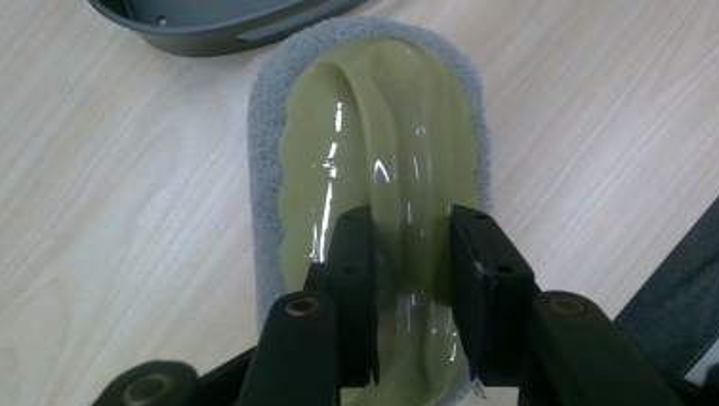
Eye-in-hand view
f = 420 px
distance from camera to the spot at (275,324): 6.7 cm.
the spot at (655,164) camera distance: 22.8 cm.
the spot at (176,96) or the spot at (260,218) nearer camera: The spot at (260,218).
the spot at (176,96) to the spot at (660,71) straight line: 25.3 cm.
sensor-to-spot at (86,246) distance: 20.6 cm.
spatial distance the spot at (573,84) to the spot at (275,324): 21.4 cm.
